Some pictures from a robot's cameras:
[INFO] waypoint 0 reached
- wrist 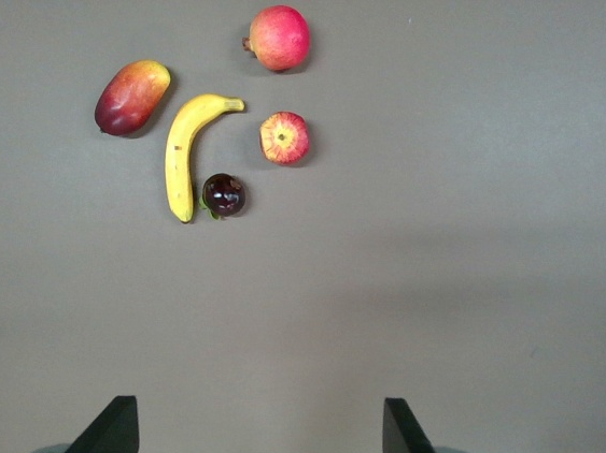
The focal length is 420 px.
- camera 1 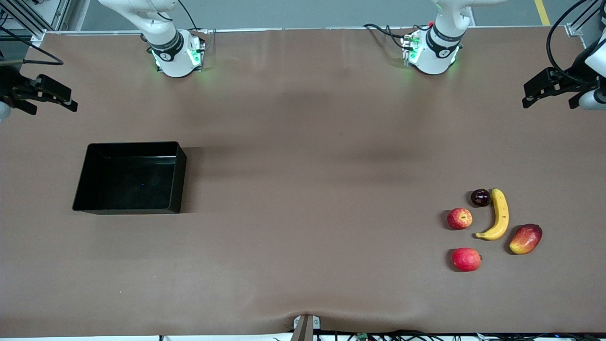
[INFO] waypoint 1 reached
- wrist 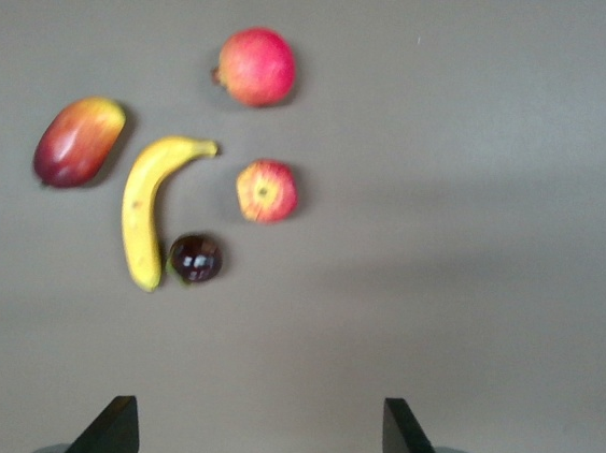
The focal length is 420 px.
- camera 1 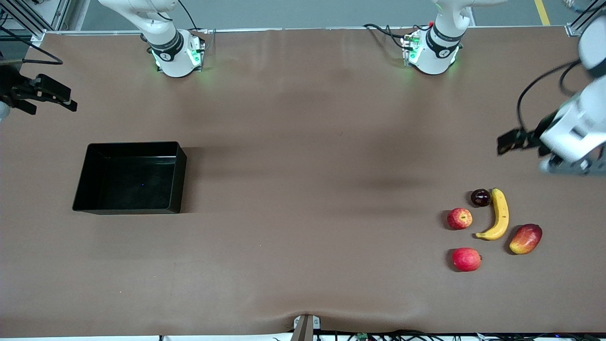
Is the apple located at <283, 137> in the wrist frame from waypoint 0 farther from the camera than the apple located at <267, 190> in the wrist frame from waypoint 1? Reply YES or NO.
YES.
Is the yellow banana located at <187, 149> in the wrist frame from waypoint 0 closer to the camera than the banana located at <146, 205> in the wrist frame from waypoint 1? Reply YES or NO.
NO.
